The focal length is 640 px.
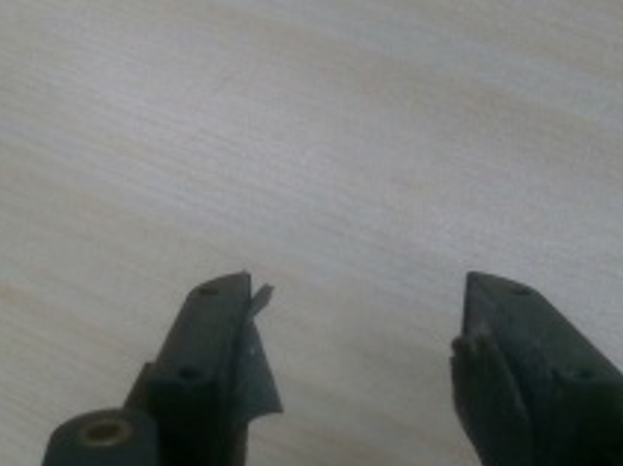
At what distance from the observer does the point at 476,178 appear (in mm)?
145

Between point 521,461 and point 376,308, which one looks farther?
point 376,308

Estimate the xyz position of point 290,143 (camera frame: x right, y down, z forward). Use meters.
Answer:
(-0.005, -0.020, 0.150)

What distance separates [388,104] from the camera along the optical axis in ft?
0.493

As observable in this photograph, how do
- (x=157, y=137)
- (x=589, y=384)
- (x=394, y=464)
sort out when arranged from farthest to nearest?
(x=157, y=137)
(x=394, y=464)
(x=589, y=384)

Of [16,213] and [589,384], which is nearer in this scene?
[589,384]

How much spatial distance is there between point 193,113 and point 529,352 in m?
0.101

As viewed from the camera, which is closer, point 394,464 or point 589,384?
point 589,384

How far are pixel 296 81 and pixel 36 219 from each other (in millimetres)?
69

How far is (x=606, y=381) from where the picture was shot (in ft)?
0.233

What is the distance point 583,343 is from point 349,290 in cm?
6.7

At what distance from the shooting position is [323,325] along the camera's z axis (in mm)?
140

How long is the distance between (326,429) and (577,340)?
6.9 centimetres

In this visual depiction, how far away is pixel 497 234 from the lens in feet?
0.466

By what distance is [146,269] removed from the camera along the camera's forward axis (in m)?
0.145

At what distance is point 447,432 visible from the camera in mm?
133

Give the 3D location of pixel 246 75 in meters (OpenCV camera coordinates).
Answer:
(-0.015, -0.037, 0.154)

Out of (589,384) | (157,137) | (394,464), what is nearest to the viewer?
(589,384)

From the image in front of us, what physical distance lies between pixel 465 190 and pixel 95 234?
0.278ft

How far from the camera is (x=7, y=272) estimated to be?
0.485 ft

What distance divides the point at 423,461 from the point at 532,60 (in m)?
0.093

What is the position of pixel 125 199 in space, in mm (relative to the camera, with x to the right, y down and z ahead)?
(-43, -8, 150)

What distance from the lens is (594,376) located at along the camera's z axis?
0.072m
